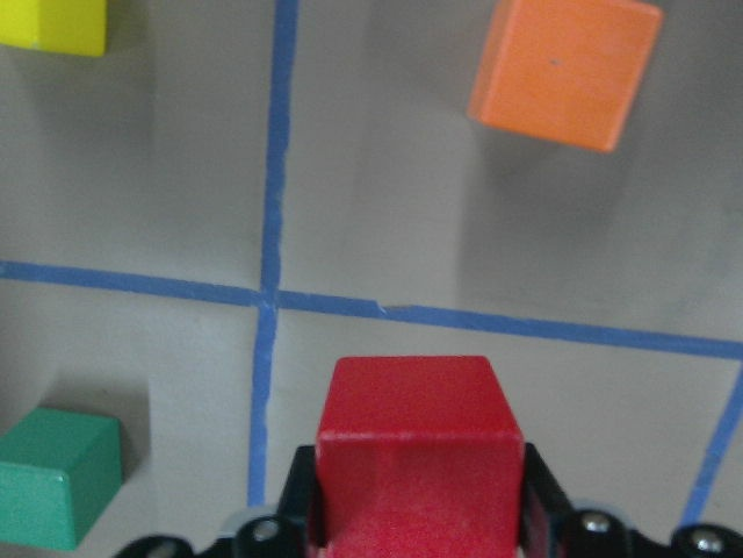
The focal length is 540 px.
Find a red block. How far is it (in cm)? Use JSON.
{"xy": [422, 441], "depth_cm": 12.4}
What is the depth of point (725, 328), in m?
0.26
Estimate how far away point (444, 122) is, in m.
0.24
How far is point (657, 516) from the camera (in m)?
0.30
